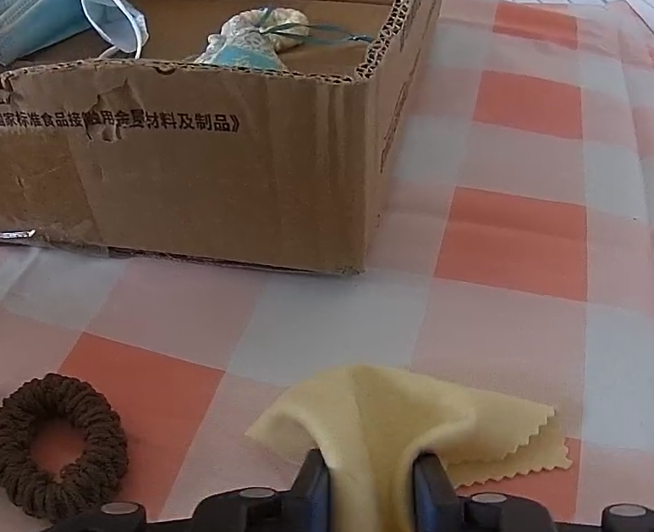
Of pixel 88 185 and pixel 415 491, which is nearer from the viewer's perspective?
pixel 415 491

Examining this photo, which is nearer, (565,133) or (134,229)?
(134,229)

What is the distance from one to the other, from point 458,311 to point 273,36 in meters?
0.187

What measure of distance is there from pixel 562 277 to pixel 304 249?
0.094 meters

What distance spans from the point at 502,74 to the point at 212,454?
26.2cm

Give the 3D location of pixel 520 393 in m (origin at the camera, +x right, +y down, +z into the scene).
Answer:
(0.060, 0.039, 0.185)

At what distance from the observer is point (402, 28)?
0.208 meters

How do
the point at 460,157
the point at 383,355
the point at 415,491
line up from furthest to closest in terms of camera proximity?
1. the point at 460,157
2. the point at 383,355
3. the point at 415,491

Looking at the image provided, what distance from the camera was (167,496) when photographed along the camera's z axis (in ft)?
0.544

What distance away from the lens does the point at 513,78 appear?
0.331 m

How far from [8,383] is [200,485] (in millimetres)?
80

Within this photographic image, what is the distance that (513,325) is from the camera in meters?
0.205

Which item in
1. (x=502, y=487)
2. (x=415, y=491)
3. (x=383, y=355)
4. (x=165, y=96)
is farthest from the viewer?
(x=383, y=355)

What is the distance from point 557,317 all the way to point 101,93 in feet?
0.544

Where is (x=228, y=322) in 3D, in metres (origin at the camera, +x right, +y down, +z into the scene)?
(-0.033, 0.019, 0.212)

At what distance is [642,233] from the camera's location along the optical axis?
239mm

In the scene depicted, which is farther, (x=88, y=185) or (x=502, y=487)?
(x=88, y=185)

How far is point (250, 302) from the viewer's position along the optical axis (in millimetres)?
218

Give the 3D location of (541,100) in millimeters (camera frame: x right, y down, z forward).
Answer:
(113, -90, 316)

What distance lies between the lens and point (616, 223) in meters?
0.243

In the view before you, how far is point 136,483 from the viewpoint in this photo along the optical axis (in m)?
0.169

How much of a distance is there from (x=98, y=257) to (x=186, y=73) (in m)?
0.096

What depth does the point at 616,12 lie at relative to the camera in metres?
0.433
